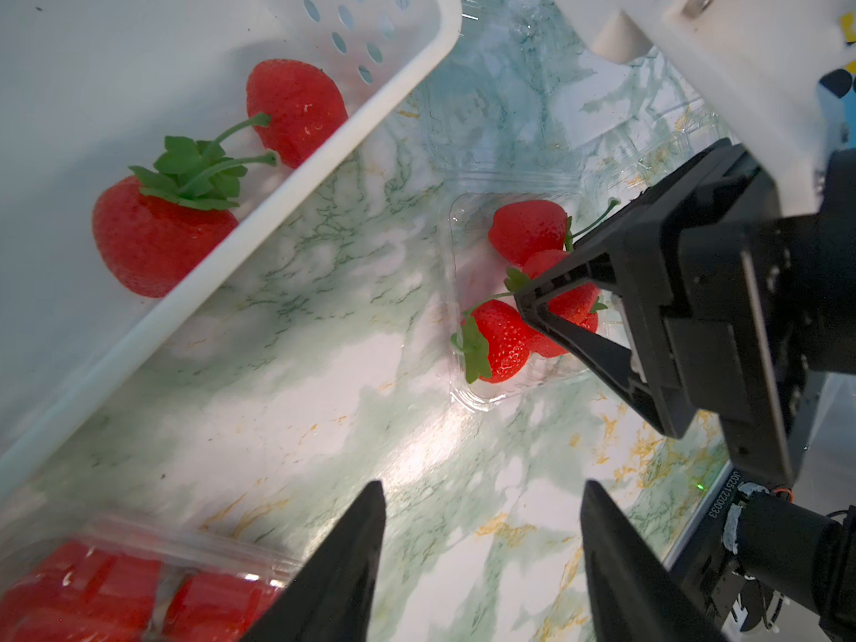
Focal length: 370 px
the white basket near column 75, row 70 ahead of fingertips along the gripper's pointing direction:
9.2 cm
the container near column 79, row 574 distance from fingertips:
13.5 cm
end effector line-up move for the white basket near column 75, row 70:
Left by 14.6 cm, up by 9.5 cm
fingertips to the strawberry near column 291, row 90:
Left by 7.2 cm, up by 8.9 cm, forward by 10.0 cm
